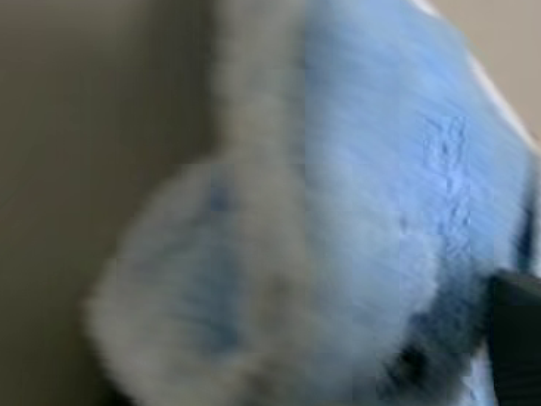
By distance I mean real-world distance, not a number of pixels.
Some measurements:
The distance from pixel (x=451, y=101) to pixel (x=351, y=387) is 5.6 centimeters.
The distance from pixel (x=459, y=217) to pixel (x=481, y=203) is 0.9 centimeters.
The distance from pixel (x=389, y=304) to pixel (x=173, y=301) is 2.6 centimeters.
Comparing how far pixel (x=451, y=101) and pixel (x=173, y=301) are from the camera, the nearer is pixel (x=173, y=301).
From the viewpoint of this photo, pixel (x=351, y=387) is 6.5 centimeters away.
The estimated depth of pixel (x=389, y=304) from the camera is 7.0 centimeters.
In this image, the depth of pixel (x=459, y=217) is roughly 9.6 centimeters.
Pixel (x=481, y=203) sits 10.3 centimeters from the camera.
